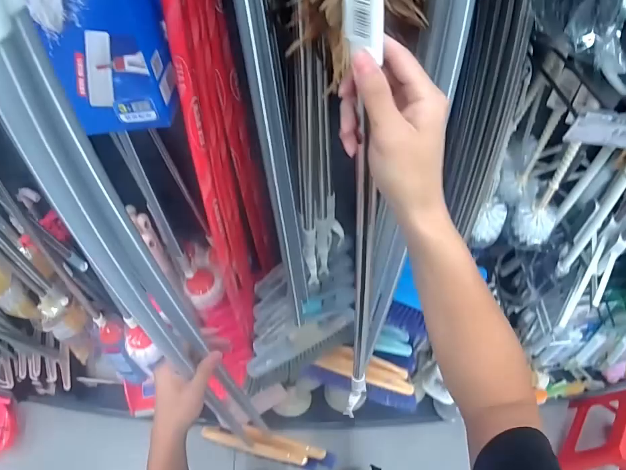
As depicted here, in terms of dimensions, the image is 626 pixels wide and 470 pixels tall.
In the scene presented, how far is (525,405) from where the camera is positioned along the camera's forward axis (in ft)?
1.139

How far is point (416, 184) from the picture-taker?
0.280 metres

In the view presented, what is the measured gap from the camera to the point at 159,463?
0.410m

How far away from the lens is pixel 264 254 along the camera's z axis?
101.8 centimetres

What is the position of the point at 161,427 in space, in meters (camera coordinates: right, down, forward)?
(-0.177, 0.226, 0.426)

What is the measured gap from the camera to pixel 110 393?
136.7 cm

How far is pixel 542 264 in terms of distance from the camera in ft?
2.520

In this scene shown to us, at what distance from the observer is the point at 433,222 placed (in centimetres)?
29.9

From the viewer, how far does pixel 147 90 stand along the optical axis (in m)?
0.417

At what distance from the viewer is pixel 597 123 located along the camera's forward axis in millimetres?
297

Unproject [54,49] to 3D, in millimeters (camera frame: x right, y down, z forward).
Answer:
(-274, -201, 347)

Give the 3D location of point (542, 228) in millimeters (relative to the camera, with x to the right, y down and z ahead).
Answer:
(413, -13, 663)
